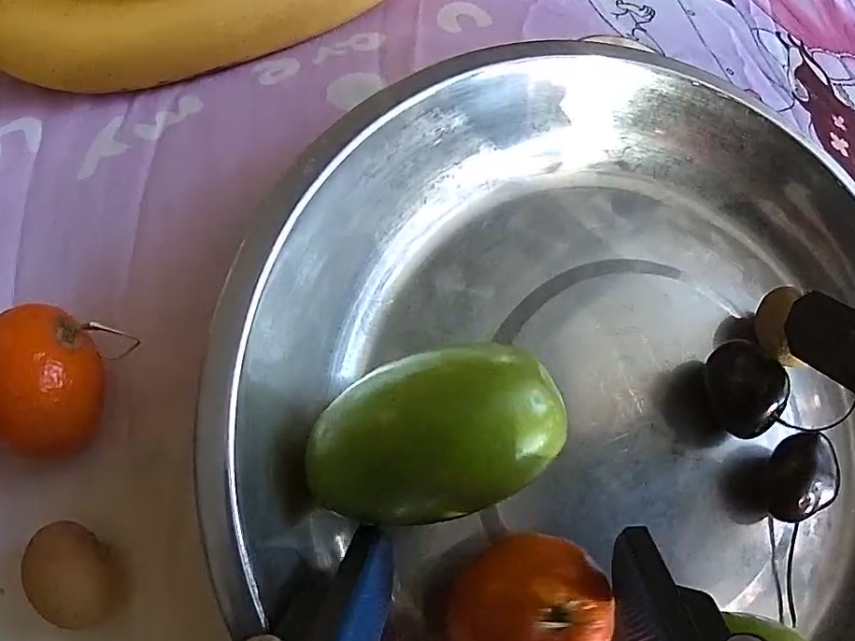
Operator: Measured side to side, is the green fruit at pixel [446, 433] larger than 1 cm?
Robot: yes
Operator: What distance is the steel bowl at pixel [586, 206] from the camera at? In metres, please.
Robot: 0.169 m
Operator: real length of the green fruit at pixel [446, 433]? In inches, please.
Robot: 2.1 in
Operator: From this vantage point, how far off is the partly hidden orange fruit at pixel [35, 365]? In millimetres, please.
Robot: 94 mm
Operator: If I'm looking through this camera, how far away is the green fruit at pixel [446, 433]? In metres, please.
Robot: 0.104 m
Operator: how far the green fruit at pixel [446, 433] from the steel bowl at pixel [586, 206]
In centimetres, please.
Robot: 9.9 cm
